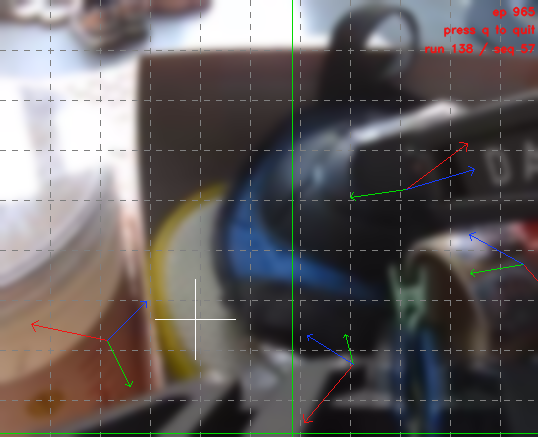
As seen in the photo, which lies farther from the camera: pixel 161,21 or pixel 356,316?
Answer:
Pixel 161,21
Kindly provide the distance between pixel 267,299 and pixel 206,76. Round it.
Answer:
About 10 cm
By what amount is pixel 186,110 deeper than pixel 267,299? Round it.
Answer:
About 6 cm
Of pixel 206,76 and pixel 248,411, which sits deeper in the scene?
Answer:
Pixel 206,76
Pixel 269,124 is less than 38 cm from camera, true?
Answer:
Yes
